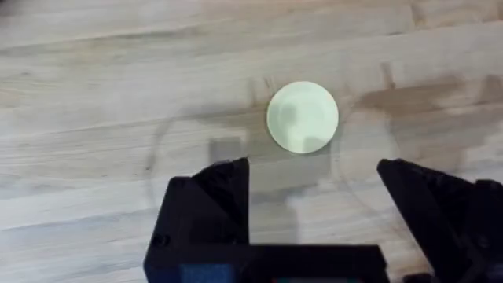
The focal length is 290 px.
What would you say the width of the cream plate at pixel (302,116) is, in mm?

Something like 116mm.

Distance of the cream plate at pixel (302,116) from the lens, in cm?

Around 46.3cm.

